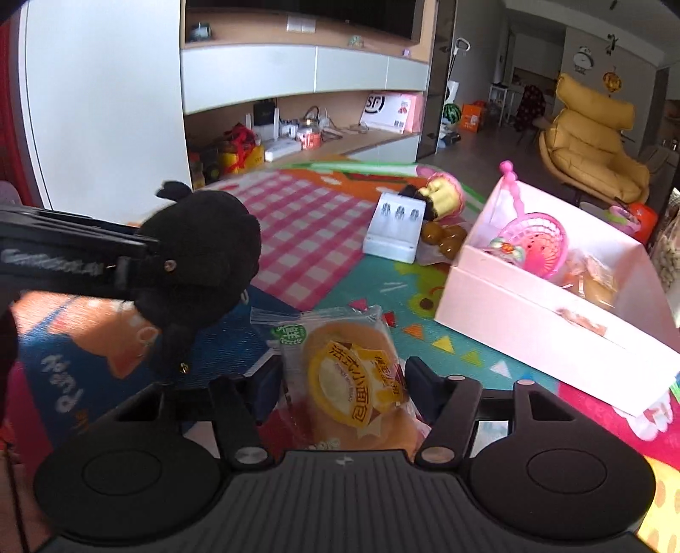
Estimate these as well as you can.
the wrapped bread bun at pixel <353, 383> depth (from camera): 5 inches
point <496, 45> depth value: 143 inches
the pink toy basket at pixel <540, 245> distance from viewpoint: 10 inches
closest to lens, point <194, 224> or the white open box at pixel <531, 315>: point <194, 224>
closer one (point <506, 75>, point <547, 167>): point <547, 167>
